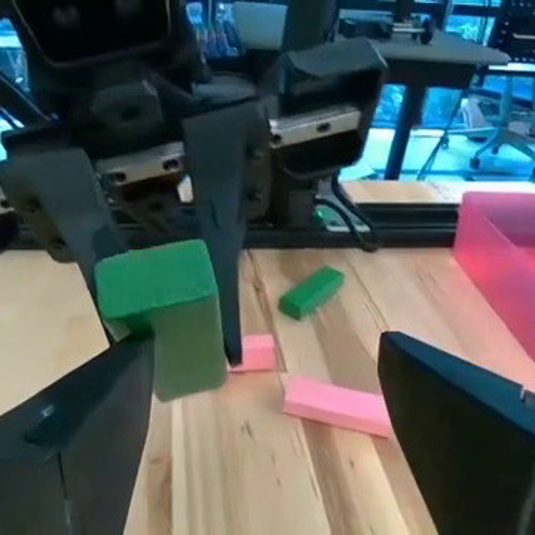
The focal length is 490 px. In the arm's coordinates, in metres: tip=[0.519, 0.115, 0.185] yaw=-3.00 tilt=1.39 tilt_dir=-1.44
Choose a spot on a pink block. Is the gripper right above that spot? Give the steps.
Pink block: at (336, 404)
Going straight down, the gripper lands: below the picture
Offset right in the picture ≈ 0.067 m
Offset up in the picture ≈ 0.148 m
Picture right, in the arm's axes = (cos(yaw), sin(yaw)) = (cos(-3.00), sin(-3.00)) = (-0.990, -0.141)
Picture up, in the arm's axes = (-sin(yaw), cos(yaw)) = (0.141, -0.990)
Move = offset right × picture right + offset up × picture up = 0.067 × (-0.990, -0.141) + 0.148 × (0.141, -0.990) = (-0.045, -0.156) m
New position = tip + move = (0.519, 0.115) + (-0.045, -0.156) = (0.474, -0.041) m
Length of the move = √((-0.045)² + (-0.156)²) = 0.162 m
Lined up (within 0.02 m)? 0.162 ≥ 0.02, so no
